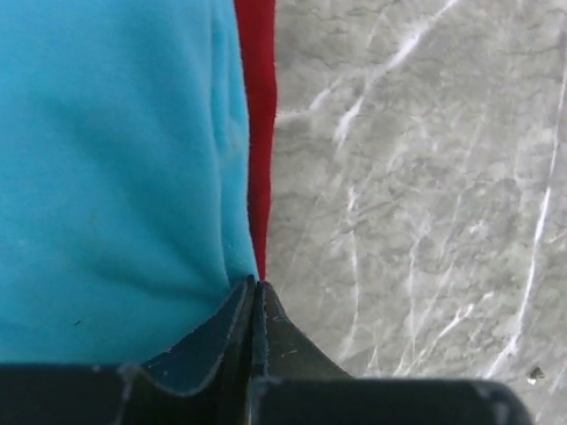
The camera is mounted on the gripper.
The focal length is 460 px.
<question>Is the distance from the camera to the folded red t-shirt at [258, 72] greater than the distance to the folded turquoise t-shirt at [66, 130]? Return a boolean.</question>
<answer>true</answer>
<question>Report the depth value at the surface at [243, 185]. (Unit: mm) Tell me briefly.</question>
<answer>The range from the camera to the surface at [243, 185] is 148 millimeters.</answer>
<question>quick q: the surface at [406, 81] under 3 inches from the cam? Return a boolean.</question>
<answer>false</answer>
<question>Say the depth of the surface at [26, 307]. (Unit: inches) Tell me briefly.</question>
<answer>Along the camera's viewing axis, the surface at [26, 307] is 5.3 inches out.</answer>
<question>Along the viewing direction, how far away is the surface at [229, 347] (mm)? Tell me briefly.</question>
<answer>The surface at [229, 347] sits 88 millimeters from the camera.</answer>
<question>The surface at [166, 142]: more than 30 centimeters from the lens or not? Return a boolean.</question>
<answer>false</answer>
